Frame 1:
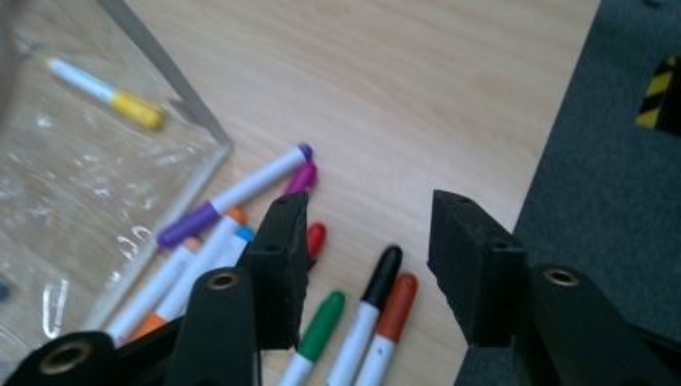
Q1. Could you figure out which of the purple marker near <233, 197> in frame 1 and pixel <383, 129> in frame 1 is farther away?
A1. Pixel <383, 129> in frame 1.

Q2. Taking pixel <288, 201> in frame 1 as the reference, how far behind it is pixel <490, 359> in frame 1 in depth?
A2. About 73.1 centimeters.

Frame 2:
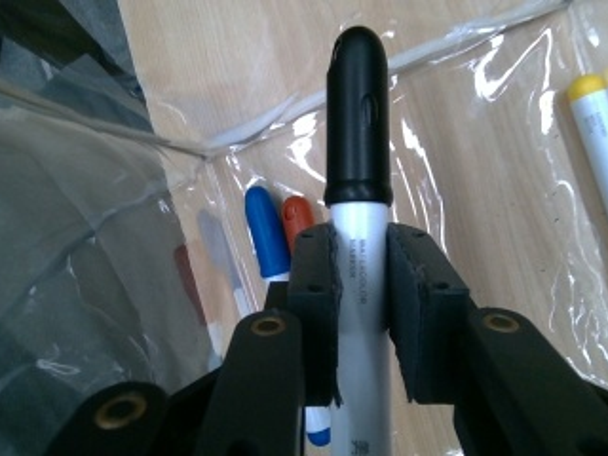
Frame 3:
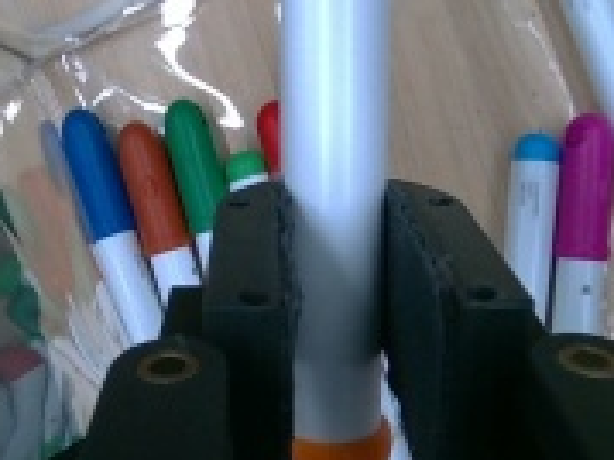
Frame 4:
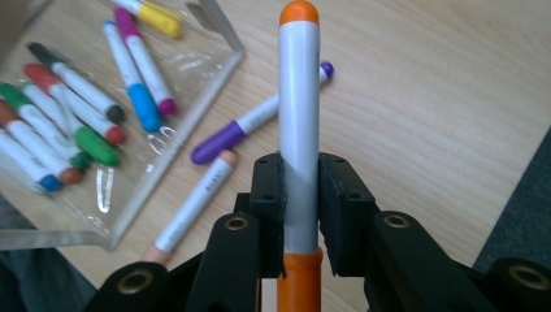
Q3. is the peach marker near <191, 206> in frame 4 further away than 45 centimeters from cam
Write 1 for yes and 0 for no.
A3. 0

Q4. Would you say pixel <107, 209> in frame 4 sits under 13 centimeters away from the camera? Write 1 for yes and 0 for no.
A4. 0

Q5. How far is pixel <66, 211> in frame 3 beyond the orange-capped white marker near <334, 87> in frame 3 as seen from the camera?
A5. About 17.3 centimeters.

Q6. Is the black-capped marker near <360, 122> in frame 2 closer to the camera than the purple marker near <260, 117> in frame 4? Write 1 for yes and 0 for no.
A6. 1

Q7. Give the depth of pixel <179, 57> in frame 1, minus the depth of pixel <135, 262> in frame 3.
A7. 9.0 centimeters.

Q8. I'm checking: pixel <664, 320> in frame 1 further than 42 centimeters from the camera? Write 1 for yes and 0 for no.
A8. 1

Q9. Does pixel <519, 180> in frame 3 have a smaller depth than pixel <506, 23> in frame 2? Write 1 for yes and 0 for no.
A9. 0

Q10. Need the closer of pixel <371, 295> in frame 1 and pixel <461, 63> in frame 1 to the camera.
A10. Pixel <371, 295> in frame 1.

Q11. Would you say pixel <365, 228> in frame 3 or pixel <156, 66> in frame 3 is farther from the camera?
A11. Pixel <156, 66> in frame 3.

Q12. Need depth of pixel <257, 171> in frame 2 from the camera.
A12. About 22.3 centimeters.

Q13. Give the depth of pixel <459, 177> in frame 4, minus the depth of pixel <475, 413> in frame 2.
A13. 13.5 centimeters.

